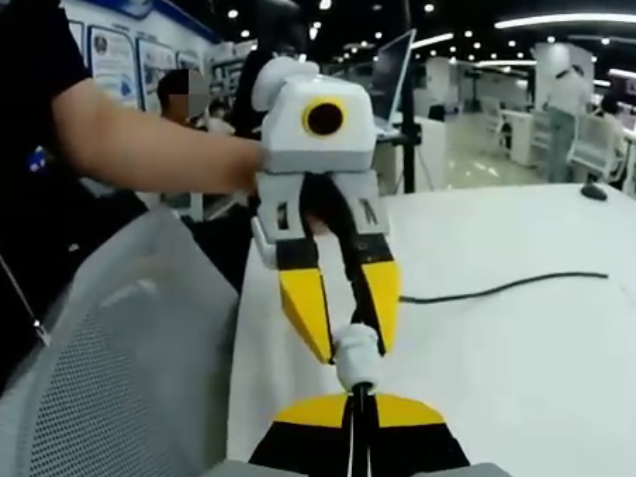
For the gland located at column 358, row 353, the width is 0.020 m.
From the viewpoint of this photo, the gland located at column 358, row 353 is 0.123 m away.
